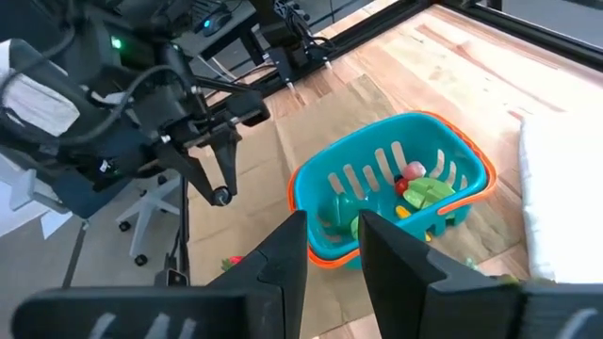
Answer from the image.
> What lateral correction lines the TCP up with the basket at (415,136)?
Right: 14.5 cm
> Should the end effector go left or right so it's aligned with the small red tomato at (400,186)?
Right
> How far in the gripper's pointing direction does the basket at (415,136) lie beyond the fingertips?
33.7 cm
> Estimate depth: the small red tomato at (400,186).
44.8 cm
